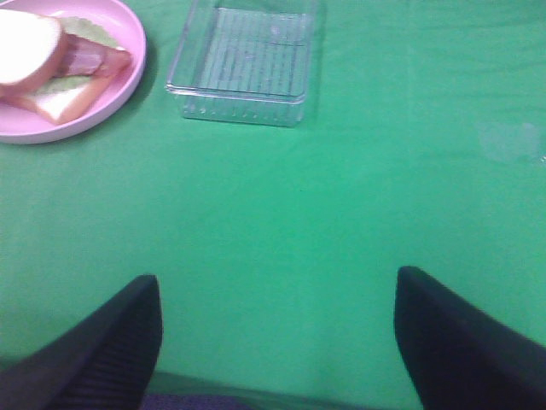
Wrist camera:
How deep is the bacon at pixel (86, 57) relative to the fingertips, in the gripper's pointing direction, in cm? Roughly 35.9 cm.
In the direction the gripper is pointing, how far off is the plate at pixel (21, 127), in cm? Approximately 32.3 cm.
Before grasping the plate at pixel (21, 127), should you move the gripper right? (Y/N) N.
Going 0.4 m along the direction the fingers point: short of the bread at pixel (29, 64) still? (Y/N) N.
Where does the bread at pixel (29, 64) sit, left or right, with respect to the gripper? It's left for the bread at pixel (29, 64).
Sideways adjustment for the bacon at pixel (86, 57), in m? Something like 0.182 m left.
